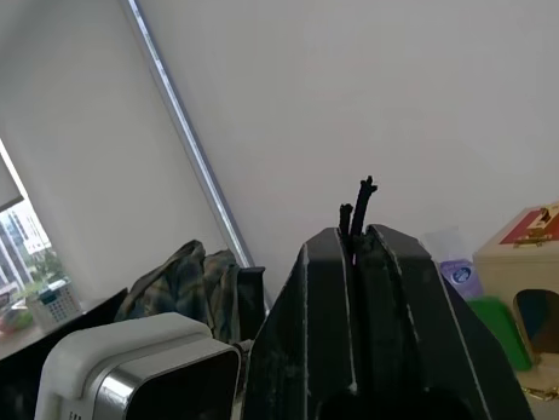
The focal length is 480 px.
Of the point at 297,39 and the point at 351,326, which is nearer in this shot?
the point at 351,326

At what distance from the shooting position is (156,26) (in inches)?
41.13

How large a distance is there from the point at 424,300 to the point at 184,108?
3.520ft

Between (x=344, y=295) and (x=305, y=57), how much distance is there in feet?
2.65

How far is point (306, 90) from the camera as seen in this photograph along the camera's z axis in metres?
0.85

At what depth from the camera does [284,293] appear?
7.4cm

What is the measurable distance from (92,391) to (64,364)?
0.01m

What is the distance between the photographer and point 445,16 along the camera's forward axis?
2.088 ft

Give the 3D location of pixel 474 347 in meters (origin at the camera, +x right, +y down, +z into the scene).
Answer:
(0.026, 0.018, 0.062)

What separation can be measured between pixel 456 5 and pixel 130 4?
2.432 feet

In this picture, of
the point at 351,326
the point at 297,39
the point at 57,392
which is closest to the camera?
the point at 351,326

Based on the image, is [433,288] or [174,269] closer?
[433,288]

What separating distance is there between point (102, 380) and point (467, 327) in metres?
0.09

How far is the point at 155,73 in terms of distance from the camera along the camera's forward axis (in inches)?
42.38

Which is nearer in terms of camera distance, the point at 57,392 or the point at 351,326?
the point at 351,326

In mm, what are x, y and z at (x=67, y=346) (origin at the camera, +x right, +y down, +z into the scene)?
(-54, 35, 124)

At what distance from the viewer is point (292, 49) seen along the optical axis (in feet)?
2.75

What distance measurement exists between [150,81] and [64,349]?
41.39 inches

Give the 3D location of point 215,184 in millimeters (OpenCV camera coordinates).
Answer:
(-145, -59, 1106)

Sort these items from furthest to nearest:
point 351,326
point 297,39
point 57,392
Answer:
point 297,39
point 57,392
point 351,326

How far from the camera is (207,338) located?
0.491ft

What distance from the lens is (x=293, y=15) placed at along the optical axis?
0.81 meters

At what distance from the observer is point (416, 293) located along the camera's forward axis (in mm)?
68
